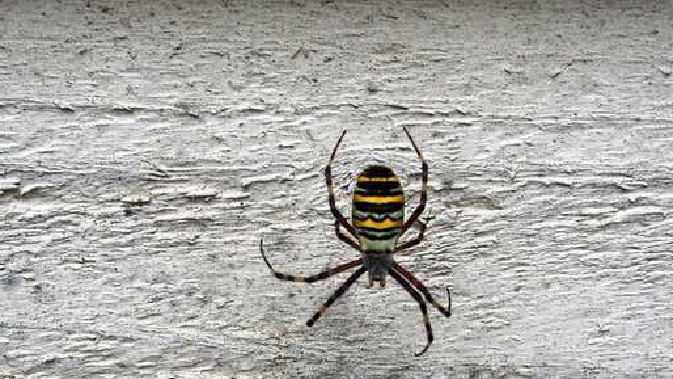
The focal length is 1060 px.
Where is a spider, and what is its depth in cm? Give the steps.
Location: (375, 235)
Endpoints: (403, 127), (417, 353)
Apparent span = sqrt((417 - 403)**2 + (353 - 127)**2) = 226 px
True span ~ 3.9 cm
Depth = focal length * true span / apparent span = 1060 * 3.9 / 226 = 18.3 cm
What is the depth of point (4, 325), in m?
0.19
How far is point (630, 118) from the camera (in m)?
0.19
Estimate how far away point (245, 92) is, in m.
0.19
